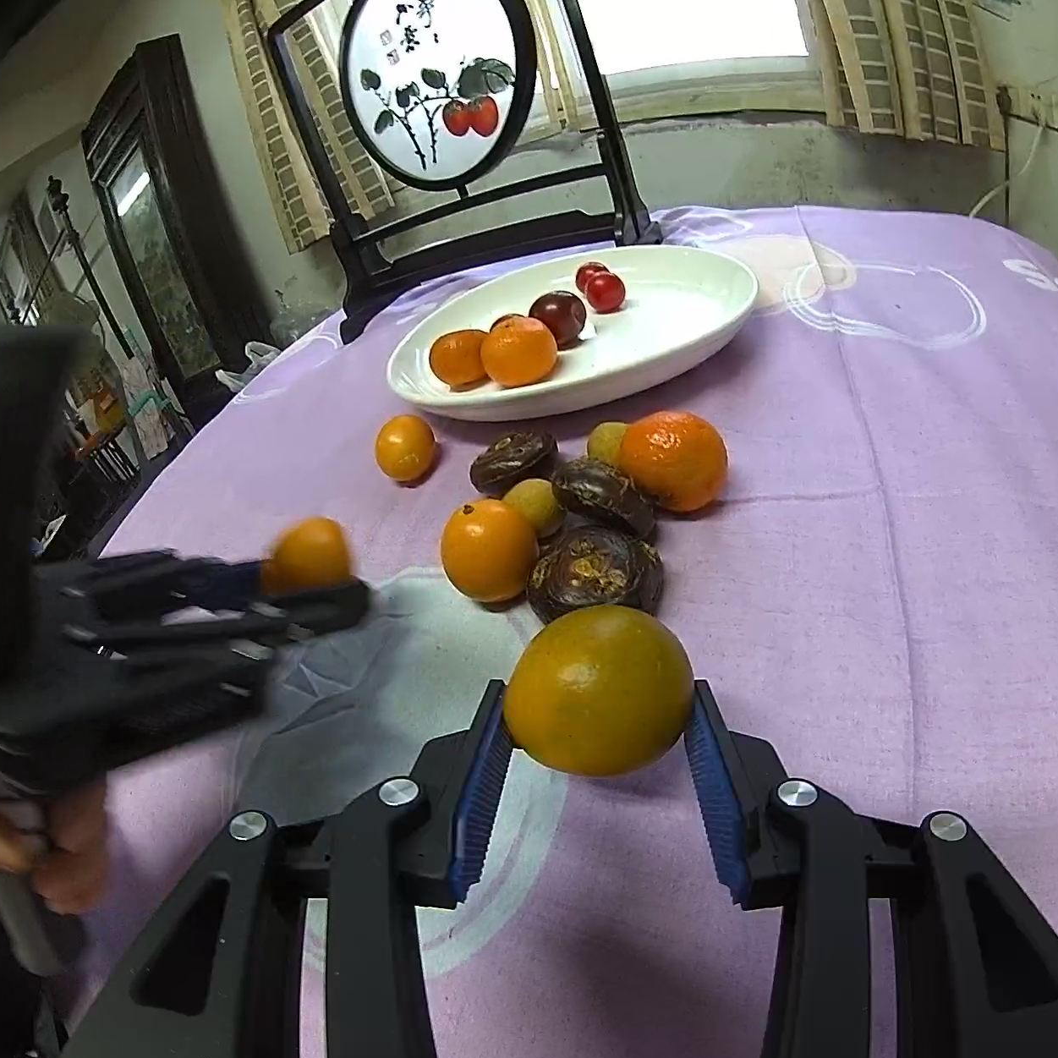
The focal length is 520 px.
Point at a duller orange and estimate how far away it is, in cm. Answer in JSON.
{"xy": [597, 690], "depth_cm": 9.8}
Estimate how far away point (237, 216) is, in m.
1.06
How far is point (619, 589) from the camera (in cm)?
16.7
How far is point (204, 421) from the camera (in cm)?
145.6
